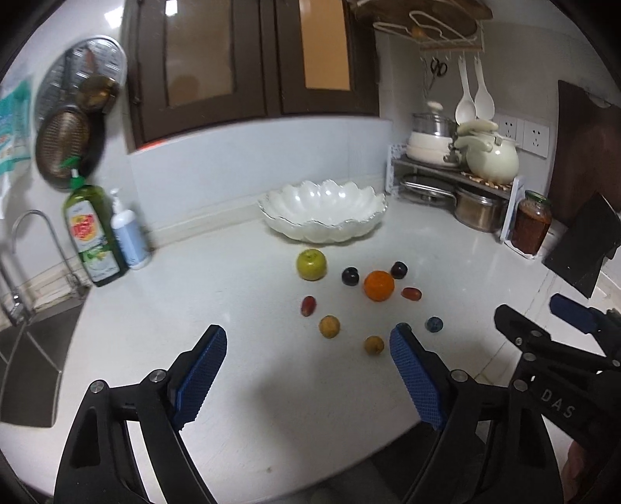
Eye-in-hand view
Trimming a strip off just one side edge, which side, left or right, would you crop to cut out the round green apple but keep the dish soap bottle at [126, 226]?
right
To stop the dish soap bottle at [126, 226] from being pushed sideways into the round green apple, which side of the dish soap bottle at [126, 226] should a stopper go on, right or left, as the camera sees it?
right
